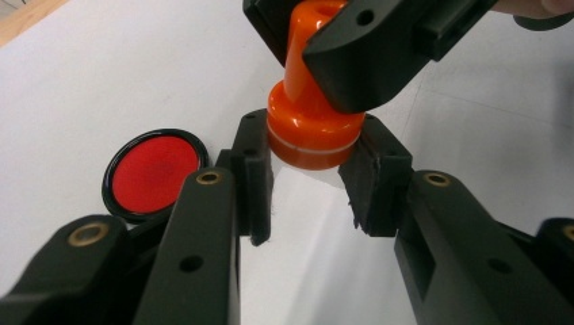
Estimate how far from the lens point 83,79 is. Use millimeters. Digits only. 260
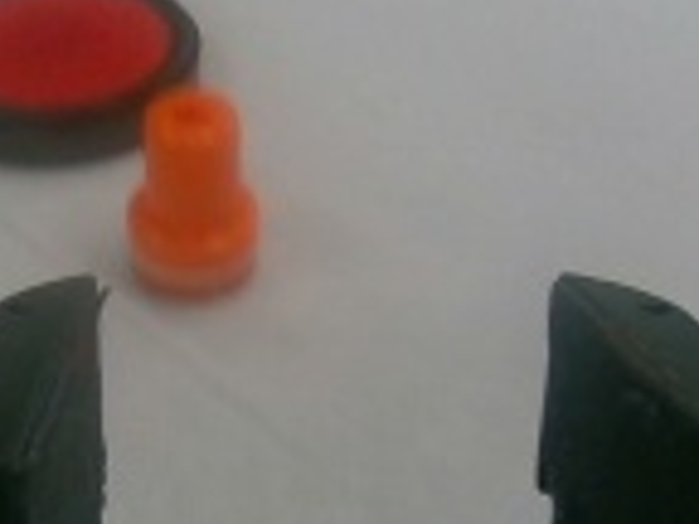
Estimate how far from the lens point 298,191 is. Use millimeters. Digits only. 236
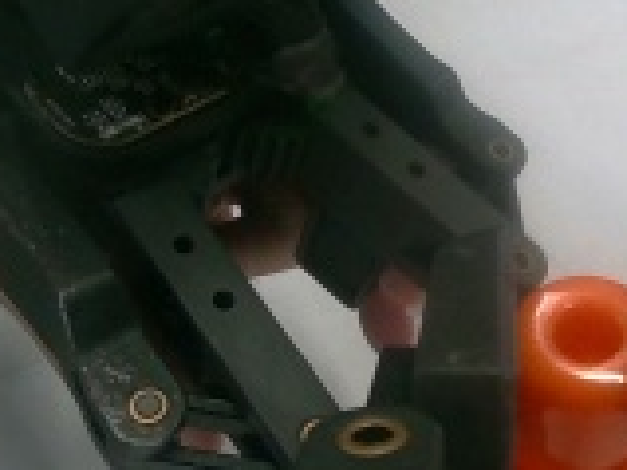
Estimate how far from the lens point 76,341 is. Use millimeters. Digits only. 122
